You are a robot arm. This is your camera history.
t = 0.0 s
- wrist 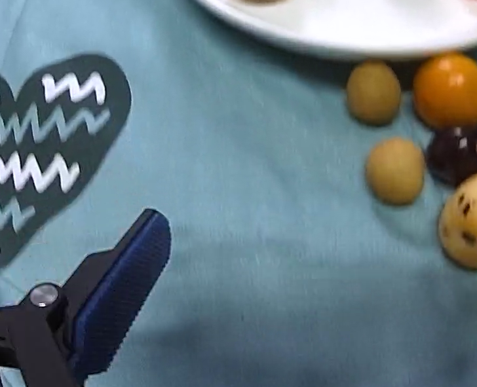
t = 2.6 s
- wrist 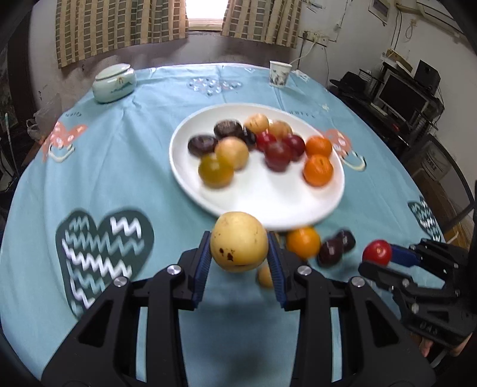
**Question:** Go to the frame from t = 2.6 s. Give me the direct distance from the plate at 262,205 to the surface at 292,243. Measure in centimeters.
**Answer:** 6.4 centimeters

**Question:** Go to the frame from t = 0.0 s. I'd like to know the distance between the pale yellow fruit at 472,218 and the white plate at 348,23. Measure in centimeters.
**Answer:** 13.2 centimeters

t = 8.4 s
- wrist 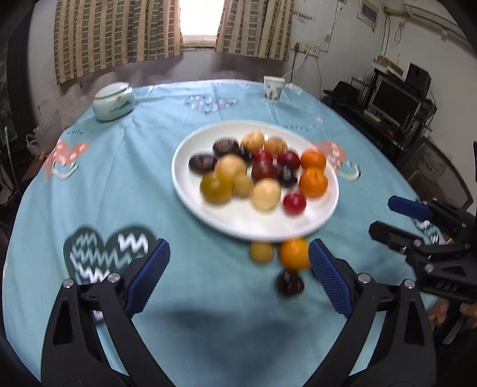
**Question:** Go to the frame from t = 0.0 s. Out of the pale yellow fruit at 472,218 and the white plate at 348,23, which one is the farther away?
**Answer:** the white plate

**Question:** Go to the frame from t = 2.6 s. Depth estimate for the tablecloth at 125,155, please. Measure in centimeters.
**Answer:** 24.8 centimeters

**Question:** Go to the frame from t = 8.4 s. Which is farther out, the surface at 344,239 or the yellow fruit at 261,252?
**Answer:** the surface at 344,239

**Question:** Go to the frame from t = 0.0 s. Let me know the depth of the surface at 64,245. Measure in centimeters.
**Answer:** 17.3 centimeters

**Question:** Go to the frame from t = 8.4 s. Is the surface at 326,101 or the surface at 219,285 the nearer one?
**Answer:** the surface at 219,285

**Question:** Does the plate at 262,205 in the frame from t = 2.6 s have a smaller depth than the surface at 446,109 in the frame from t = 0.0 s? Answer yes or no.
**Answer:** no

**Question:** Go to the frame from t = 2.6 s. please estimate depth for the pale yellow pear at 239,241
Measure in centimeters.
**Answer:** 9.4 centimeters

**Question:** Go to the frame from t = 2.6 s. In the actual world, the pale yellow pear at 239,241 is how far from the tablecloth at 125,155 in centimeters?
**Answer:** 25.0 centimeters

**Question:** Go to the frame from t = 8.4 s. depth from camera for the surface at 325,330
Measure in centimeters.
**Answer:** 13.7 centimeters

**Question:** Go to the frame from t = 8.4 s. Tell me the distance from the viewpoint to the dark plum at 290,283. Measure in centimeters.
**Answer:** 16.2 centimeters

